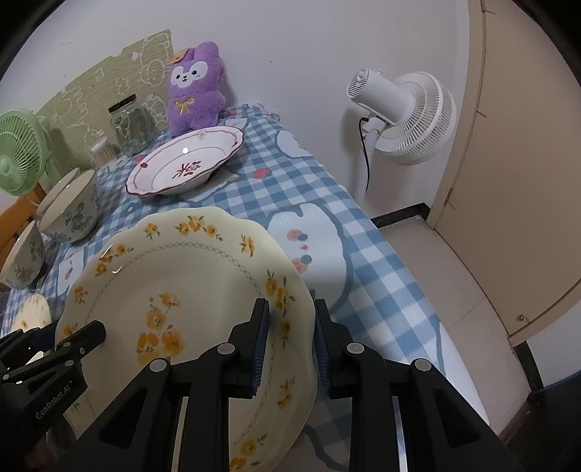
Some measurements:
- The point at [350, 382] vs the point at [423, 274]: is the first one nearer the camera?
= Yes.
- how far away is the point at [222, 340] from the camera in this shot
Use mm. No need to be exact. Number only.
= 127
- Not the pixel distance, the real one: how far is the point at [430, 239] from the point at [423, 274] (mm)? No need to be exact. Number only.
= 246
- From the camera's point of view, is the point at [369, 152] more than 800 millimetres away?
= No.
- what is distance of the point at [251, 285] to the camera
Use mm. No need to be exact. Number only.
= 141
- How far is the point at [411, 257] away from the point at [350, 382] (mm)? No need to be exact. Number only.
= 1124
